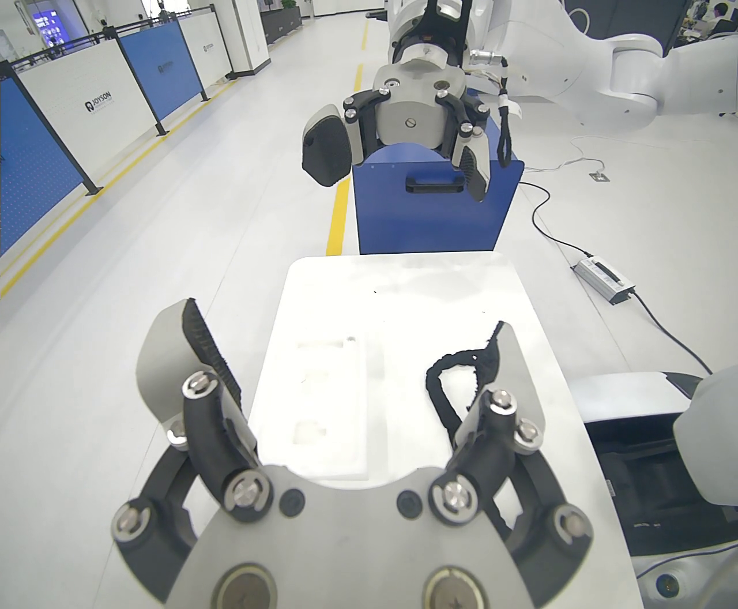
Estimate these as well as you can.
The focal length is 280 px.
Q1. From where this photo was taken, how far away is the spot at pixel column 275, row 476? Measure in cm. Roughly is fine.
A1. Roughly 6 cm from the viewpoint.

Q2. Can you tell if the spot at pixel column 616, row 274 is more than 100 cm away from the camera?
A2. yep

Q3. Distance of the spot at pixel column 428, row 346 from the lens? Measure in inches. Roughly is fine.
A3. 23 in, roughly.

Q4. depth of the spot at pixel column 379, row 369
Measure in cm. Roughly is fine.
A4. It's roughly 56 cm from the lens.

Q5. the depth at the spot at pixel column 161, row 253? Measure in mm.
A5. I'd estimate 1848 mm.

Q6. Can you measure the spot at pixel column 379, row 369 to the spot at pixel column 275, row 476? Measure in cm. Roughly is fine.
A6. It's about 50 cm.

